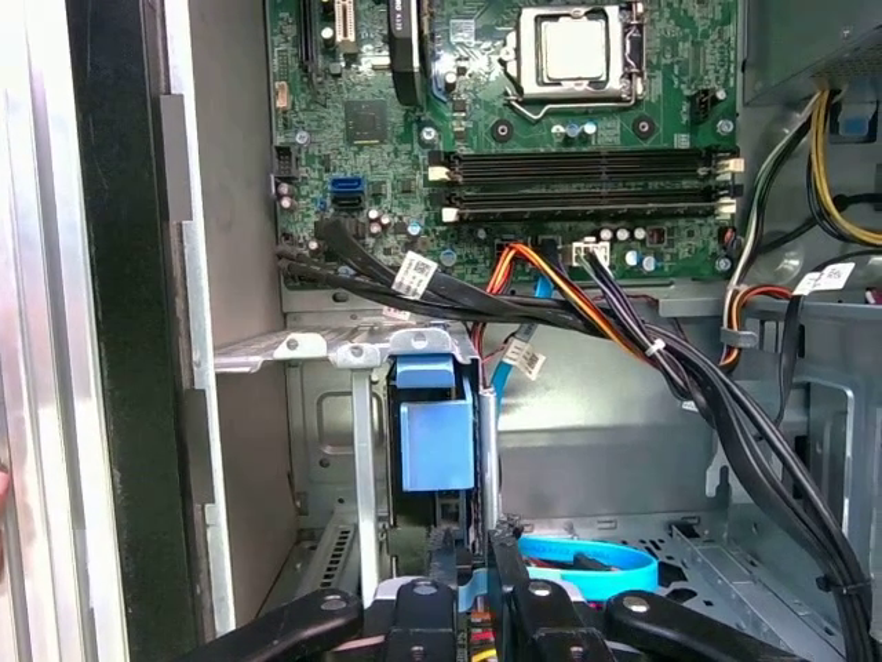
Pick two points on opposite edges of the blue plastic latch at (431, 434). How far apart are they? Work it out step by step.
Real span ≈ 2.1 cm
Edges: (402, 435), (473, 433)
Span in the image = √((473 - 402)² + (435 - 433)²) = 71 px
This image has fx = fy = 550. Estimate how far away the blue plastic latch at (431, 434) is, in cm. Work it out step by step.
Distance = focal length · real span / span in the image = 550 · 2.1 / 71 = 16.3 cm
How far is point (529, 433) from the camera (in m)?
0.32
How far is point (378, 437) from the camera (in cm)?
16.3
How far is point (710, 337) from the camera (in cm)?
30.8
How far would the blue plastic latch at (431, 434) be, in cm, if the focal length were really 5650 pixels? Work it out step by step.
Distance = focal length · real span / span in the image = 5650 · 2.1 / 71 = 167.1 cm
